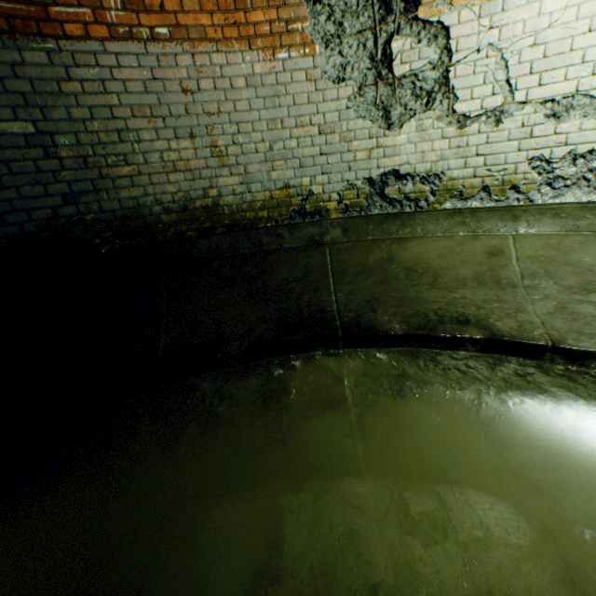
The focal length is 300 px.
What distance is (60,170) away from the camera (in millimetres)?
2525

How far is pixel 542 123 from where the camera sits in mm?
2461

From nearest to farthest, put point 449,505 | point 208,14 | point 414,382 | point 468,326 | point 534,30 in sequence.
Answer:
point 449,505
point 414,382
point 468,326
point 534,30
point 208,14

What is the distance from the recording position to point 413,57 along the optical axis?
8.60ft

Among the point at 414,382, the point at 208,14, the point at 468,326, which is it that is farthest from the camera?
the point at 208,14

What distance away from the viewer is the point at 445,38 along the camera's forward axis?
2506mm

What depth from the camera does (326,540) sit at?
1.03 m

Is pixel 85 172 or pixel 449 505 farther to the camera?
pixel 85 172

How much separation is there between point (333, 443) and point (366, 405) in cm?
31

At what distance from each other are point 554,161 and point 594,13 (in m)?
0.96

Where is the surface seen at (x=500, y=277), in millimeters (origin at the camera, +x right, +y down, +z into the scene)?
(1651, -163, 2430)

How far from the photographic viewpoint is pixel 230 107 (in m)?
2.84

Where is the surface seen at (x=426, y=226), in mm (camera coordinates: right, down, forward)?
(1309, -723, 3023)

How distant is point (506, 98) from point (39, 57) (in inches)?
147

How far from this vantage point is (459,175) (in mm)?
2861

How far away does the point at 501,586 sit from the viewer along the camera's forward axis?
87 centimetres

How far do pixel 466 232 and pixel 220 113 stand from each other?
8.65 feet

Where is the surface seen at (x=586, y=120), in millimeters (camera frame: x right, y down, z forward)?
(2257, -1389, 2334)

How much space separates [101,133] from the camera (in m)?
2.58

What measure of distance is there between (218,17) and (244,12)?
229 mm

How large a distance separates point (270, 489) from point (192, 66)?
329 centimetres

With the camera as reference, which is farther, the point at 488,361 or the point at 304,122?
the point at 304,122

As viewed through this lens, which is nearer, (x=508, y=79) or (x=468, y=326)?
(x=468, y=326)
